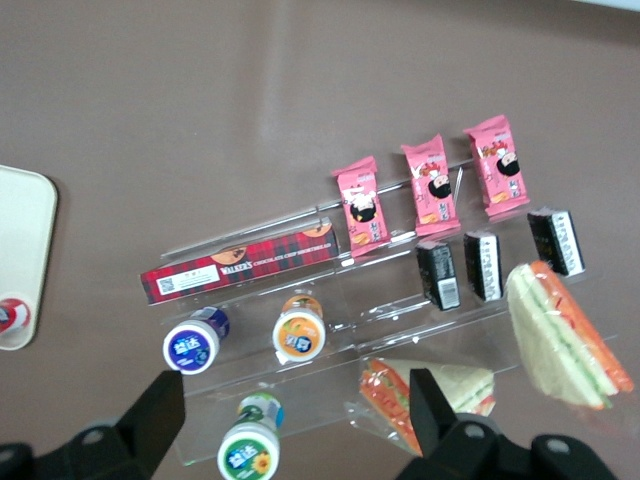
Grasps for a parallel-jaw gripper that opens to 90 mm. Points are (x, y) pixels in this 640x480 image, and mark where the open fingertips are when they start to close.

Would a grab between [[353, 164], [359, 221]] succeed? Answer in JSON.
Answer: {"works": false, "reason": "too_narrow"}

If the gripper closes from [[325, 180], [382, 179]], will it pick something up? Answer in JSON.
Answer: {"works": true}

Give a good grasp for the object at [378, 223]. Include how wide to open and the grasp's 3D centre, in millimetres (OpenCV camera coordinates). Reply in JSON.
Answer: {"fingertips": [[328, 196], [384, 189]], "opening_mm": 78, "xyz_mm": [44, -64, 525]}

